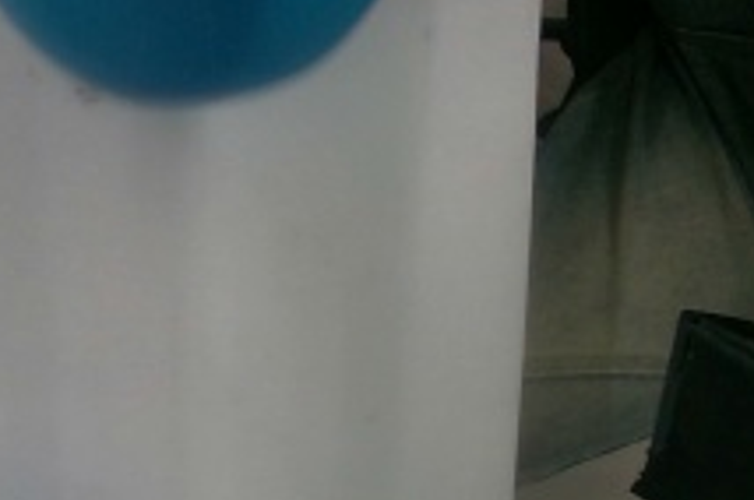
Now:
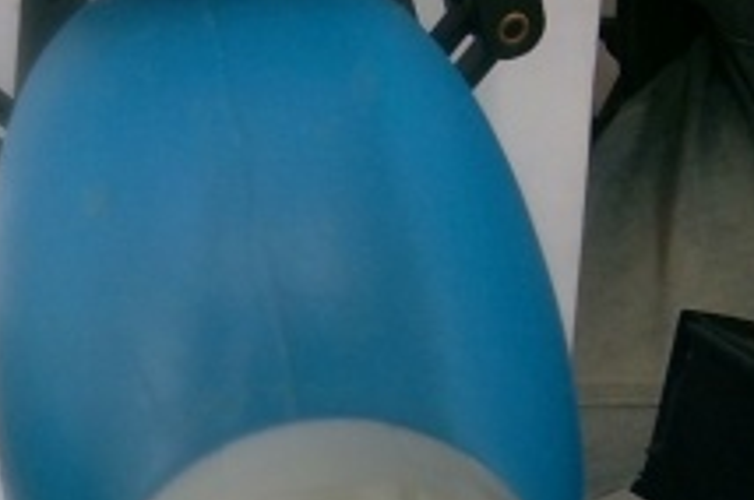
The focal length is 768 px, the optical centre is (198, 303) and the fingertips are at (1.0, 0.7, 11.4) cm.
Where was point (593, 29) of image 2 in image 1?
[536, 6]
